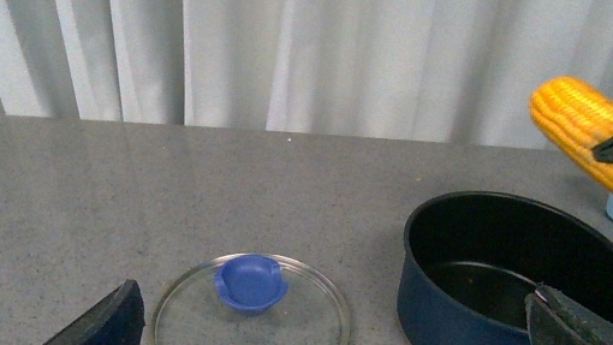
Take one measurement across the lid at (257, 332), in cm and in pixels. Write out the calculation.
Real span ≈ 16.5 cm
Edges: (152, 332), (349, 332)
Span in the image = 349 - 152 = 197 px
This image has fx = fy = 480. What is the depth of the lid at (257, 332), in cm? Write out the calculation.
Distance = focal length · real span / span in the image = 480 · 16.5 / 197 = 40.2 cm
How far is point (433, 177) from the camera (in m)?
0.634
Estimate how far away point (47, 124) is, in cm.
75.9
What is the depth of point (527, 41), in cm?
63.3
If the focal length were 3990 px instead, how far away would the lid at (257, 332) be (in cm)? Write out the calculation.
Distance = focal length · real span / span in the image = 3990 · 16.5 / 197 = 334.2 cm
